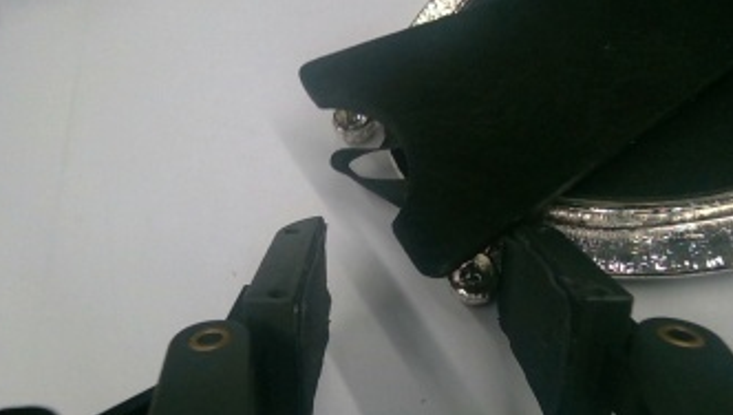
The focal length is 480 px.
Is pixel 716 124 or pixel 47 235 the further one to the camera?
pixel 47 235

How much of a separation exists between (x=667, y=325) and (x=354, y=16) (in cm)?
13.8

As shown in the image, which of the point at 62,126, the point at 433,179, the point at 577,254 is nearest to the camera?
the point at 577,254

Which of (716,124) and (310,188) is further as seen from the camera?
(310,188)

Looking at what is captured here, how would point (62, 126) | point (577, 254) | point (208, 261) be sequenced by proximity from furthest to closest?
point (62, 126) > point (208, 261) > point (577, 254)

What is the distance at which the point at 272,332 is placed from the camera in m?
0.069

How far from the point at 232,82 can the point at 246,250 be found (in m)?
0.063

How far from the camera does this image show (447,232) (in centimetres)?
9.3

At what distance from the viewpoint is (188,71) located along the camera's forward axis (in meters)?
0.167

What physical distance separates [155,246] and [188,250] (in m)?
0.011

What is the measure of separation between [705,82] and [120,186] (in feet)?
0.505

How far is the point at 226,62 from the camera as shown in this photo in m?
0.166

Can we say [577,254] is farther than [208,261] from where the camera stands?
No

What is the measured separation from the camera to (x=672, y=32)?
120 mm

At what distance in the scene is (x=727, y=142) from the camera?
0.309 feet

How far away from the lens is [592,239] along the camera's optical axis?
9.2 cm

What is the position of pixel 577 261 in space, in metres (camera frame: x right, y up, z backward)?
(0.033, -0.009, -0.075)

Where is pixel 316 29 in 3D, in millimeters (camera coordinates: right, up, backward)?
(-17, 61, -167)

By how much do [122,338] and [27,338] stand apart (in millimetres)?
28

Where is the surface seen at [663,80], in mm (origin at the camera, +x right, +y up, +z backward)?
(64, 27, -103)

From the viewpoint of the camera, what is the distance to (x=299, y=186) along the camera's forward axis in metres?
0.137

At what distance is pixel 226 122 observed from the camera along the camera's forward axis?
0.153 meters
